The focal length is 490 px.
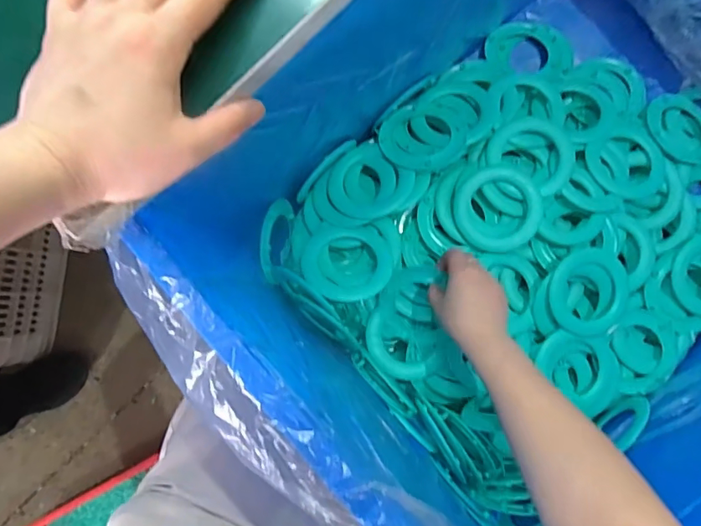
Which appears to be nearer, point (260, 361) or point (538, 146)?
point (260, 361)

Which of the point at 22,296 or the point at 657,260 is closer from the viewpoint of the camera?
the point at 657,260

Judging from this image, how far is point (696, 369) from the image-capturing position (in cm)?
58.6

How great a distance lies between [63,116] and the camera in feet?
0.739

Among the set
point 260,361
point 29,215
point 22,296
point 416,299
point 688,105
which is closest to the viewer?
point 29,215

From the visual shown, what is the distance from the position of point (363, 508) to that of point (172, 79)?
271 mm

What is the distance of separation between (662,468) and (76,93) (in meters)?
0.585

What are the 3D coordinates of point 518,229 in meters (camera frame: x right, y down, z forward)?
(0.208, -0.041, 0.603)

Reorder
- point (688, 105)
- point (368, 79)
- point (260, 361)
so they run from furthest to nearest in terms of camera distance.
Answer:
point (688, 105), point (368, 79), point (260, 361)

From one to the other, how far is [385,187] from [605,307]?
31.1 centimetres

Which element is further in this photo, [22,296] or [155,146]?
[22,296]

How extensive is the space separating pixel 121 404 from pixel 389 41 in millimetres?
881

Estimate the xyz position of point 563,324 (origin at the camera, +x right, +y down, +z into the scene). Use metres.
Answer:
(0.259, 0.075, 0.592)

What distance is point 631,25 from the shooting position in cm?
70.6

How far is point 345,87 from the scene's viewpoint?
457 millimetres

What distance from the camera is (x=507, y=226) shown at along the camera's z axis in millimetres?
613

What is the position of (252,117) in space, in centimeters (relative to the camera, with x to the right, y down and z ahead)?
(-5.6, -8.3, 27.7)

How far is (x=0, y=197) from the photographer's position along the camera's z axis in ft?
0.676

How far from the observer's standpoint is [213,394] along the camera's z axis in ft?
1.020

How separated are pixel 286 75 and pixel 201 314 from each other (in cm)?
17.6

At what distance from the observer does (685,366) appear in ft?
1.984

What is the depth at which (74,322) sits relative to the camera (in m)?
0.982

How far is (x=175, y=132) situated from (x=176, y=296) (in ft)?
0.385
